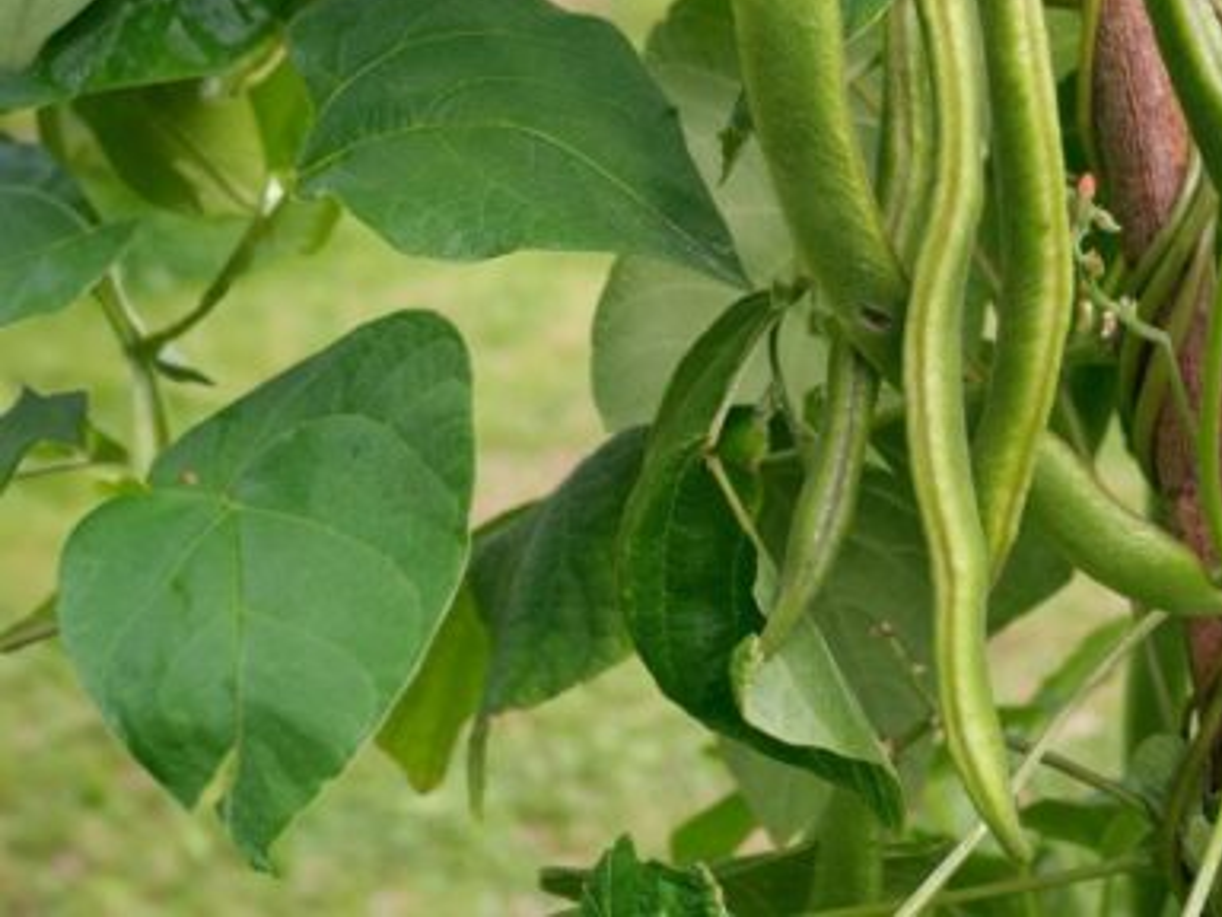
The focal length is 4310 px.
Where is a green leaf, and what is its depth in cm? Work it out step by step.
Position in the image: (278, 574)
Opposite edges: (151, 772), (437, 319)
Size in the image = √((437 - 151)² + (772 - 319)²) = 536 px
True size ≈ 8.5 cm
Distance = focal length × true size / size in the image = 4310 × 8.5 / 536 = 68.3 cm
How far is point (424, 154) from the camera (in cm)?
72.4
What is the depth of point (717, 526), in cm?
72.1
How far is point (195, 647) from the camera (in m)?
0.669
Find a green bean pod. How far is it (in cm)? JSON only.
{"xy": [943, 87], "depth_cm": 66.3}
